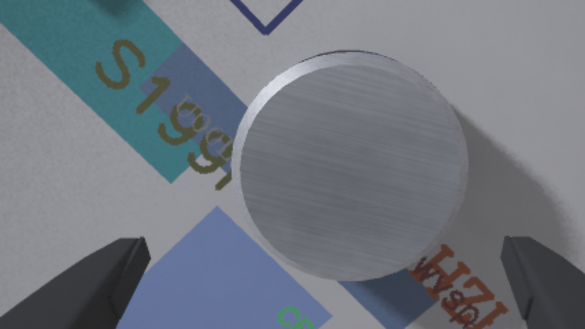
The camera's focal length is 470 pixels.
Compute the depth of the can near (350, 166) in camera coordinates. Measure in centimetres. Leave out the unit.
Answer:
16.4
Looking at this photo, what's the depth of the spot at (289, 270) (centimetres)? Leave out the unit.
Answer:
21.6
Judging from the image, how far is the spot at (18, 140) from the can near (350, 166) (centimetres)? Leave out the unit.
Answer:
14.3
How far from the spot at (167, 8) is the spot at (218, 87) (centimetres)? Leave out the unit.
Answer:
3.6
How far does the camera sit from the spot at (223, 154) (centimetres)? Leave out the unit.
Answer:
20.5
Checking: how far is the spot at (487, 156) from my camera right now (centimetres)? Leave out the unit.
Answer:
19.3
